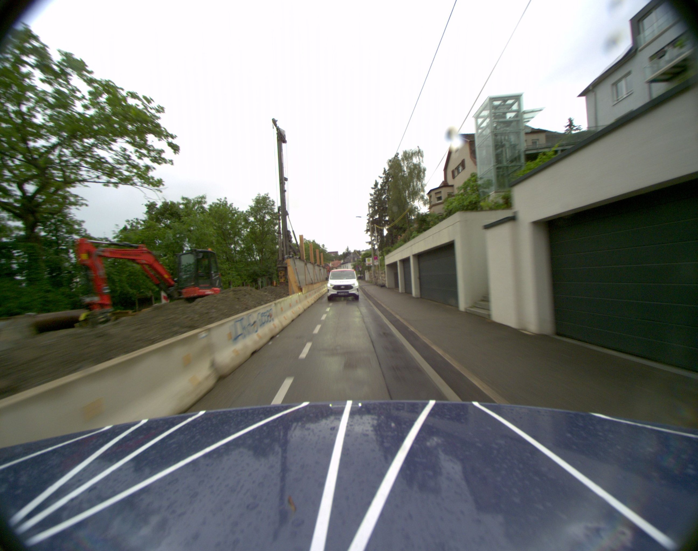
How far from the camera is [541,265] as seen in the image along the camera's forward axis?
187 inches

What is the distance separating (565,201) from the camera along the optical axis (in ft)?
13.0

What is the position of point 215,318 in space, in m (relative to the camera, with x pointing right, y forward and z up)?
(-3.32, 6.01, -0.98)

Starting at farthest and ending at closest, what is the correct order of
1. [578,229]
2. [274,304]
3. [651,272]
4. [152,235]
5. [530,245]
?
1. [152,235]
2. [274,304]
3. [530,245]
4. [578,229]
5. [651,272]

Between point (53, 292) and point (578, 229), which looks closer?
point (578, 229)

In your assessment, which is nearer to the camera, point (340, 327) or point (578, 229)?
point (578, 229)

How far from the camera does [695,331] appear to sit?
279 cm

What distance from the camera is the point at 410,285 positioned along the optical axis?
1511 cm

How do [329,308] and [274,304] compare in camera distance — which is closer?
[274,304]

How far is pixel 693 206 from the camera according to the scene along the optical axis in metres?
2.77

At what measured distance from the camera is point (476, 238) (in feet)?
24.5

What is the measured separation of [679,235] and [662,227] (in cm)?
24

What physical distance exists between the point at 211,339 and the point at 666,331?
6.22 m

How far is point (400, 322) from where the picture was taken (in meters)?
8.15

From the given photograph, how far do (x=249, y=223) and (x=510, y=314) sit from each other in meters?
38.2

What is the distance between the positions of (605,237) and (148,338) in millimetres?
7226

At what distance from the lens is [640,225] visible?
3229 mm

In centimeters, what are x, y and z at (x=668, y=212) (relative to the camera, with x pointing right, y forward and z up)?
(385, 296, 80)

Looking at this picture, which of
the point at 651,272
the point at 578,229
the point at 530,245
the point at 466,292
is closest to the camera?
the point at 651,272

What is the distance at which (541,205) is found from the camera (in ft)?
14.7

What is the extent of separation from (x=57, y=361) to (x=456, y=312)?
9149 mm

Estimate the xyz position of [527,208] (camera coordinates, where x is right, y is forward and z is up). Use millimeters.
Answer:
(3487, 4823, 1365)

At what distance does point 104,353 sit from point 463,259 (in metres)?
8.15
